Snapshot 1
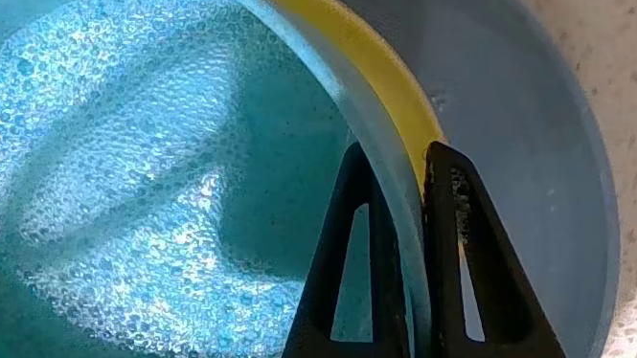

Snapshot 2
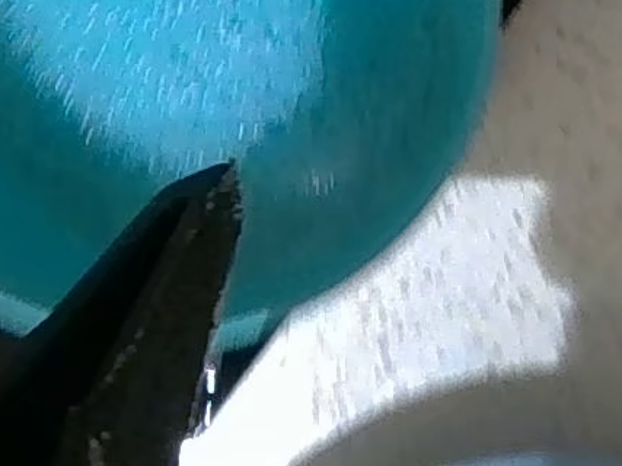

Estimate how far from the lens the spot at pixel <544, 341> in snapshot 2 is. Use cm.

20.8

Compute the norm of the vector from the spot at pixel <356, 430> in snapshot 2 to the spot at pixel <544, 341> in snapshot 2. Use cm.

4.7

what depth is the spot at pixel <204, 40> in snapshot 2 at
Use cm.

19.6

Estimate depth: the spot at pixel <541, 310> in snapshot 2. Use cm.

20.8

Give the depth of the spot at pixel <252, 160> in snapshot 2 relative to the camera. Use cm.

19.6

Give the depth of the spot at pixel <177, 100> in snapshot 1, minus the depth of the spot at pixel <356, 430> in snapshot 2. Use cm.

-2.9

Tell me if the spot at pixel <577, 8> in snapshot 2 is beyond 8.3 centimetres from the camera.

yes

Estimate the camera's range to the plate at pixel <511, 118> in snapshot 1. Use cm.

17.4

